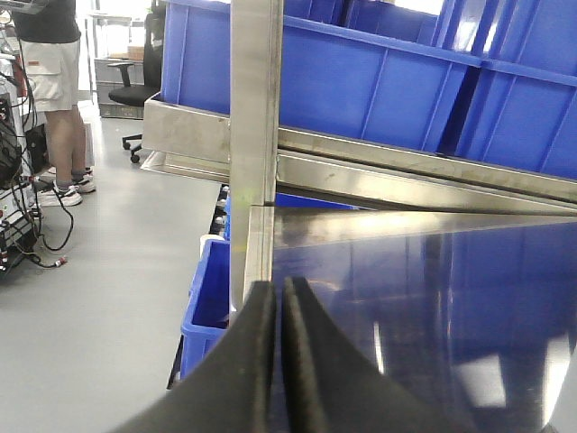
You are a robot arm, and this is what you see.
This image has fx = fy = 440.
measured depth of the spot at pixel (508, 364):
35 cm.
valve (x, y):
Not in view.
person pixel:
(50, 63)
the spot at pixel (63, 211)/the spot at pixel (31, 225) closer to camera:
The spot at pixel (31, 225).
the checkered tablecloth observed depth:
Not found.
